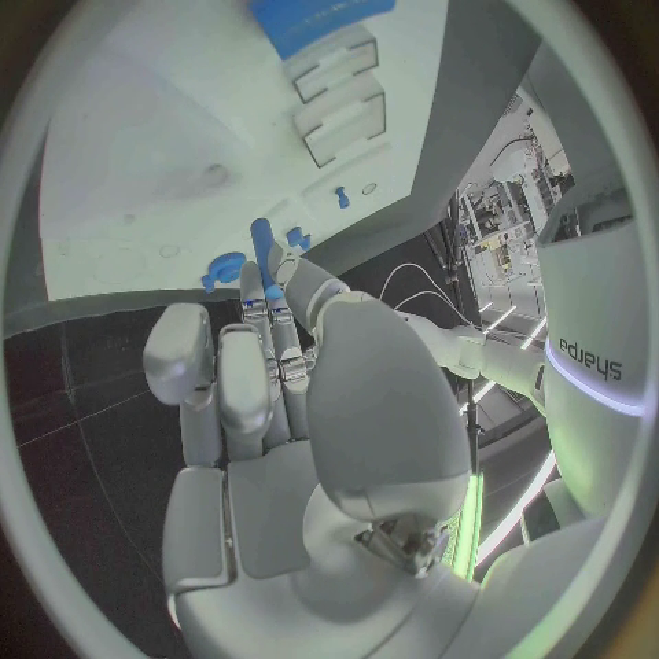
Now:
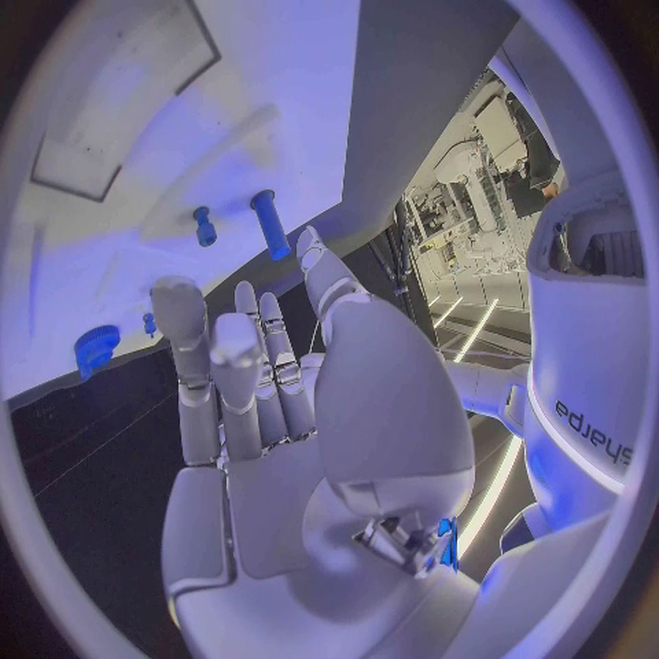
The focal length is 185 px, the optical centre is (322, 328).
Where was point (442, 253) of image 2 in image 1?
[497, 256]
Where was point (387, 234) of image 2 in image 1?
[441, 226]
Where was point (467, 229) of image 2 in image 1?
[523, 233]
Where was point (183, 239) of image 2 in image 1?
[319, 202]
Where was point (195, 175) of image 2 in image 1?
[343, 168]
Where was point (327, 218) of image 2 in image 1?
[394, 208]
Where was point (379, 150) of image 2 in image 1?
[436, 162]
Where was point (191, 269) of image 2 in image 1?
[311, 225]
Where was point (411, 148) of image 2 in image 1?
[458, 160]
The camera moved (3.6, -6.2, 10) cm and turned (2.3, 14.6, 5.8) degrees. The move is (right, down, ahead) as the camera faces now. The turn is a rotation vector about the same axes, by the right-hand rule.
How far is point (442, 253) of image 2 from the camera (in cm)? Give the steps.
In image 1: (497, 256)
Lens distortion: too large to triangulate
Estimated depth: about 324.7 cm
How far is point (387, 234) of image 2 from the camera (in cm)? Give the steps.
In image 1: (441, 226)
Lens distortion: too large to triangulate
Estimated depth: about 71.0 cm
